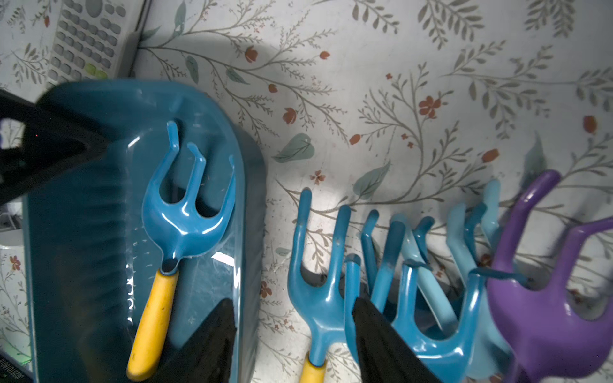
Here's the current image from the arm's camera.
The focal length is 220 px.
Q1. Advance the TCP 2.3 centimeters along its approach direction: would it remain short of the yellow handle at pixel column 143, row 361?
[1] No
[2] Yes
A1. 2

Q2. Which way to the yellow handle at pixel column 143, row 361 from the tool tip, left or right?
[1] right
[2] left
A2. 2

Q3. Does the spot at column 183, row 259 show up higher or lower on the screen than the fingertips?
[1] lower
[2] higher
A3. 2

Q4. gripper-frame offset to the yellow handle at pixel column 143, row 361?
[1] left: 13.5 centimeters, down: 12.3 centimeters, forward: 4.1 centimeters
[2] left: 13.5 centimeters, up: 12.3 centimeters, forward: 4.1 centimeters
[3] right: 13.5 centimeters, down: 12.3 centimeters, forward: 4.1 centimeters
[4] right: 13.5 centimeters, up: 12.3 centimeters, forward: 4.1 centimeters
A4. 1

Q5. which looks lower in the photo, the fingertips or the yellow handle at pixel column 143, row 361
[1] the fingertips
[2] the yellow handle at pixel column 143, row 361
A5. 2

